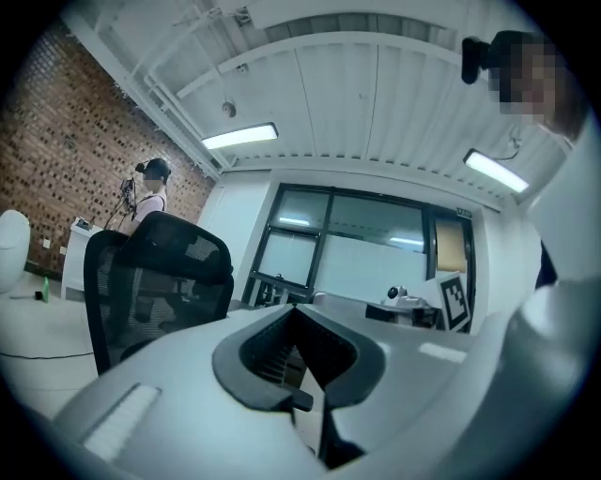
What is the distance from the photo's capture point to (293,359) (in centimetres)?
55.3

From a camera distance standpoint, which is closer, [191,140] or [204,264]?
[204,264]

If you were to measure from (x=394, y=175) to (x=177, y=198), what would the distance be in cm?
345.8

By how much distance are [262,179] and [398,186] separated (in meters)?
2.209

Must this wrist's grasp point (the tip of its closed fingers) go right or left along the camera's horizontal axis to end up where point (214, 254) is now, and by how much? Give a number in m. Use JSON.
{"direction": "left", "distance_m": 0.295}

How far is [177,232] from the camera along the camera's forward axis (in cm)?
34.1

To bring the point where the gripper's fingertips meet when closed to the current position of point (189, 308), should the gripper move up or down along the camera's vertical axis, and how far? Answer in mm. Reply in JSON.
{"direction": "down", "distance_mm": 189}

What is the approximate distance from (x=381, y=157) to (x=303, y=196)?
1408mm

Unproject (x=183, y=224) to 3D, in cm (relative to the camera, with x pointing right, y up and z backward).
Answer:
(-35.0, 3.9, -36.9)

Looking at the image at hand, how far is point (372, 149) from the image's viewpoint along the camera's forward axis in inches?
65.21

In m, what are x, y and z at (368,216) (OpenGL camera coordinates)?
(1.127, 0.338, -2.107)

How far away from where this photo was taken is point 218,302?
0.481 m

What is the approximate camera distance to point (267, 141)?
1.980m

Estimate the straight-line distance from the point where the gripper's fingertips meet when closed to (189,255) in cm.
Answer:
43.7

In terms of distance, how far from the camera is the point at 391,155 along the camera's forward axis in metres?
1.625

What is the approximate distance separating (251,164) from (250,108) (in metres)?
1.048

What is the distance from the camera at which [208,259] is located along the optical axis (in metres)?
0.435

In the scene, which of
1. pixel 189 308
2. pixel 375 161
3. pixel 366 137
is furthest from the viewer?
pixel 375 161

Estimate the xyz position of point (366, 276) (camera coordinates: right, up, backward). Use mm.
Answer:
(954, -537, -1812)

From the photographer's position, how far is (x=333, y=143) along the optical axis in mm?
1770

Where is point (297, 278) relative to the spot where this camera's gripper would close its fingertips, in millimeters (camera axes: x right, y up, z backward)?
(-12, -546, -1884)

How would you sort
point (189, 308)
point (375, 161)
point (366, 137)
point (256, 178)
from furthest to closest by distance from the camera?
point (256, 178)
point (375, 161)
point (366, 137)
point (189, 308)

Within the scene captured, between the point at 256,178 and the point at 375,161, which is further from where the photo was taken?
the point at 256,178

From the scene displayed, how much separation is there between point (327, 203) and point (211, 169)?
230.5 cm

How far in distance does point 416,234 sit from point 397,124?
159.4 cm

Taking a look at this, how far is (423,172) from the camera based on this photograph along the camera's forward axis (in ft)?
5.272
